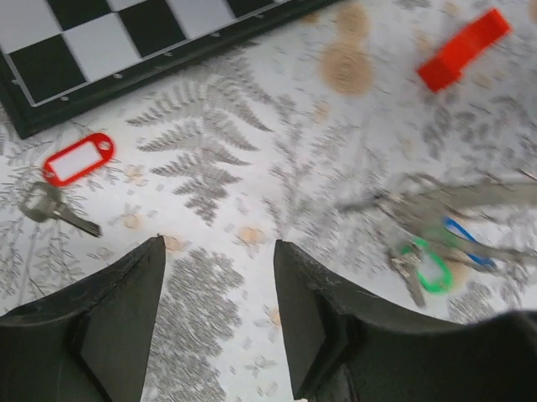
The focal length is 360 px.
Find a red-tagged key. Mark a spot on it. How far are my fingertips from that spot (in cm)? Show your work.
Where the fingertips would meet: pixel (216, 249), depth ≈ 14.9 cm
Red-tagged key: pixel (87, 154), depth ≈ 23.7 cm
Forward = object depth - fingertip depth = 23.7 - 14.9 = 8.8 cm
Right of the fingertips ≈ -8.6 cm
Down from the fingertips ≈ -5.1 cm
Total distance = sqrt(forward^2 + right^2 + down^2) = sqrt(8.8^2 + (-8.6)^2 + (-5.1)^2) = 13.3 cm
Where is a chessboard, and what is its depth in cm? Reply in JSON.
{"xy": [67, 50], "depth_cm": 22.2}
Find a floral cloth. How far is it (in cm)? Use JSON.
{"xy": [284, 128], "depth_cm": 26.8}
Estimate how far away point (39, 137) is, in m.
0.234
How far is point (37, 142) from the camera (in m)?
0.233
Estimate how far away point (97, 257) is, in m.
0.233
